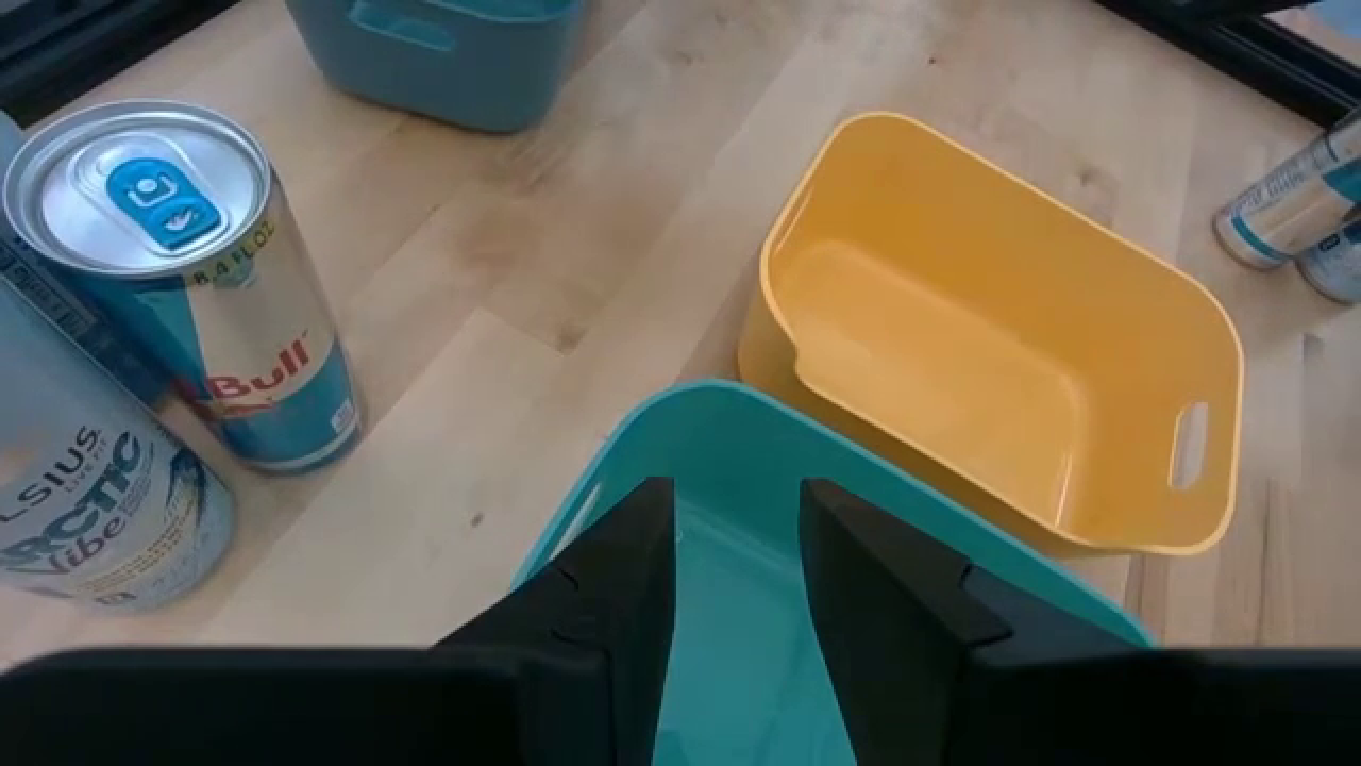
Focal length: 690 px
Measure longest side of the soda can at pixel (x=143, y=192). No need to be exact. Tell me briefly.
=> Around 12 centimeters long.
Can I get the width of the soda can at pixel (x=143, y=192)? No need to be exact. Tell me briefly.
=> I'd estimate 5 centimeters.
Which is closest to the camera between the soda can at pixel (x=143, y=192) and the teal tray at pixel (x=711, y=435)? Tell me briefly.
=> The soda can is nearer the lens.
